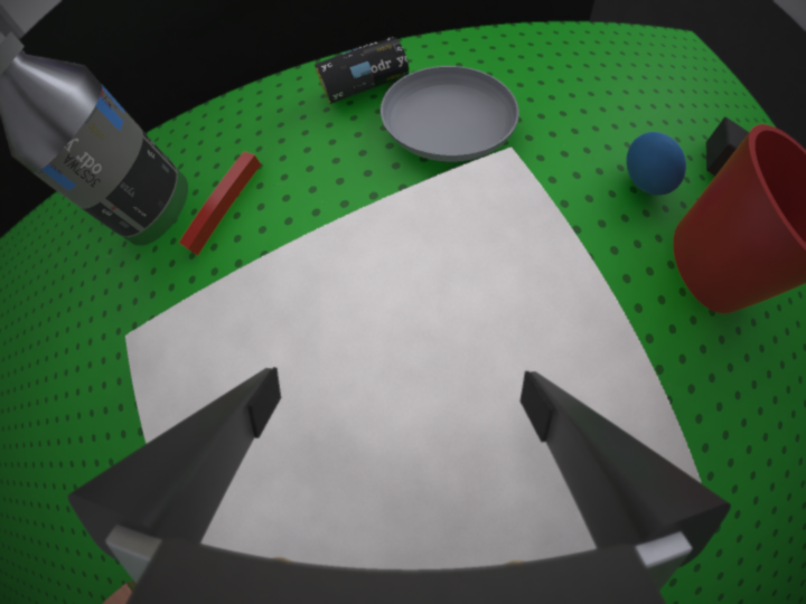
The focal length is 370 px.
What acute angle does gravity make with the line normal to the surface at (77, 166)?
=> 90°
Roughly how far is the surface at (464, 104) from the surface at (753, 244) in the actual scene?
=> 0.20 m
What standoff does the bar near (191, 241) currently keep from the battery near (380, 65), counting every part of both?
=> 0.06 m
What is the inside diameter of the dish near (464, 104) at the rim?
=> 0.09 m
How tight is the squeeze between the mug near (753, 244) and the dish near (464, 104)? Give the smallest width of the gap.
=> 0.12 m
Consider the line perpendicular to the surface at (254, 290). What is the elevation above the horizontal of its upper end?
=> 90°
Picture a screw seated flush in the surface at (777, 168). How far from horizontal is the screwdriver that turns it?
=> 2°
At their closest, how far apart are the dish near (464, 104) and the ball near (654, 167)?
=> 0.07 m
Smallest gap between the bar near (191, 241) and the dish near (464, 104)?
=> 0.09 m
